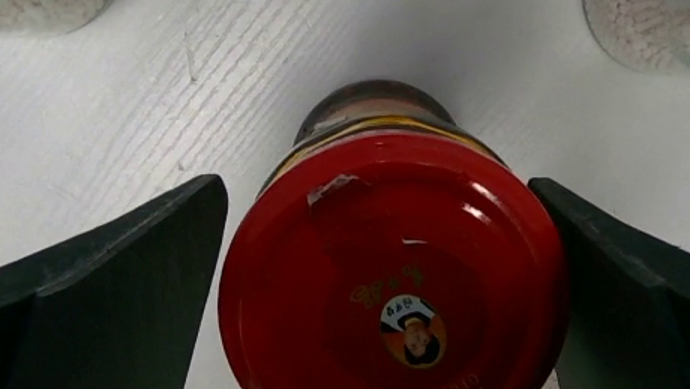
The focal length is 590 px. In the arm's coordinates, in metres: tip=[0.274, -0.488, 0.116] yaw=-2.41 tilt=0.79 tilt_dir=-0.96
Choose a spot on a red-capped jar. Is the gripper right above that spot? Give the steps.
Red-capped jar: at (393, 290)
Where the gripper would land: (374, 187)
Offset right in the picture ≈ 0.000 m
Offset up in the picture ≈ -0.008 m
Picture right, in the arm's axes = (cos(yaw), sin(yaw)) = (cos(-2.41), sin(-2.41)) = (-0.744, -0.668)
Picture up, in the arm's axes = (-sin(yaw), cos(yaw)) = (0.668, -0.744)
Move = offset right × picture right + offset up × picture up = 0.000 × (-0.744, -0.668) + (-0.008) × (0.668, -0.744) = (-0.005, 0.006) m
New position = tip + move = (0.274, -0.488) + (-0.005, 0.006) = (0.269, -0.482) m
Length of the move = √((-0.005)² + 0.006²) = 0.008 m
Lined up (within 0.02 m)? 0.008 < 0.02, so yes
